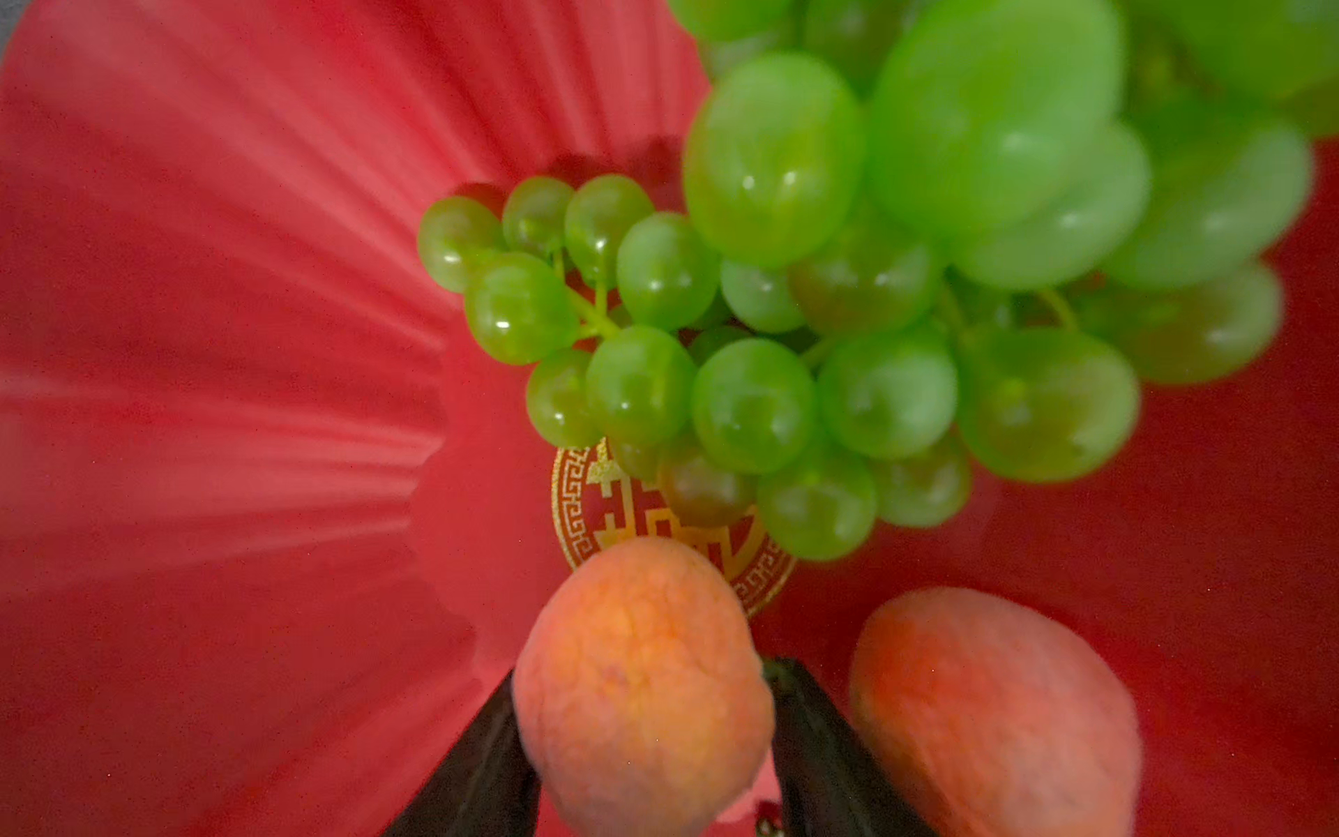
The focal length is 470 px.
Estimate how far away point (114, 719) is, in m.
0.088
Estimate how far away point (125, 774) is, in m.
0.086
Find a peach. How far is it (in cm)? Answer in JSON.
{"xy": [642, 689], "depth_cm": 6.3}
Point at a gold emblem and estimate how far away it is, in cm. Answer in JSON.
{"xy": [572, 508], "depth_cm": 11.3}
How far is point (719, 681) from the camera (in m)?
0.065
